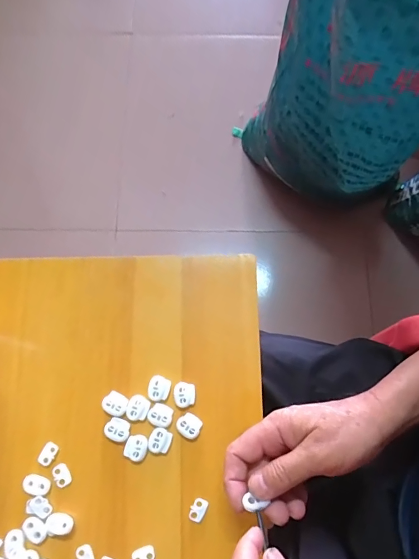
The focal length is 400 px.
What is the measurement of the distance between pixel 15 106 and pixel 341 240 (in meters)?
1.008

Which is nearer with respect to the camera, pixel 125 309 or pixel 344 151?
pixel 125 309

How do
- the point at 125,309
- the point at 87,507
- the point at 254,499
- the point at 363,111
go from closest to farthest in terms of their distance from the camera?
the point at 254,499
the point at 87,507
the point at 125,309
the point at 363,111

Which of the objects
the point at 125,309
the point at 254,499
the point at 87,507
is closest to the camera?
the point at 254,499

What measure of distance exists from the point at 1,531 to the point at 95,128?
40.89 inches

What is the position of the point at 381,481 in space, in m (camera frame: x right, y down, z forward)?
(0.169, 0.199, 0.355)

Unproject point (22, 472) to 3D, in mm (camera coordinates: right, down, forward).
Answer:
(-163, 170, 352)

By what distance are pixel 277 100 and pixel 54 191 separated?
0.709 metres

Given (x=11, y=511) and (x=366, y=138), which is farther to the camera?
(x=366, y=138)

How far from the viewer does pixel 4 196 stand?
1.295m

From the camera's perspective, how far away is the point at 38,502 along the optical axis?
34.0 cm

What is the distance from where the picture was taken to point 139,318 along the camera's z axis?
1.305 ft

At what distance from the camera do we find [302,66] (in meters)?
0.727

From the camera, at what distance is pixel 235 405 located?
0.362m

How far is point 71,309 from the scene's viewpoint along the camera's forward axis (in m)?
0.405

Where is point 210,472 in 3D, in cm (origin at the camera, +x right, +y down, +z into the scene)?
(0.0, 17.3, 34.0)

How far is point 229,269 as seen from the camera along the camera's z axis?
40.6cm

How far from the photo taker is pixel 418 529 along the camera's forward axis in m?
0.323

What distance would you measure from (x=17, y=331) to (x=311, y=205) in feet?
2.418

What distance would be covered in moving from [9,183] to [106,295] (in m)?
1.039

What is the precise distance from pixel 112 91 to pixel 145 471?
3.487 ft

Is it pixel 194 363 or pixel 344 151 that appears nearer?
pixel 194 363

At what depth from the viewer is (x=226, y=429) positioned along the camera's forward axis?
0.353 metres
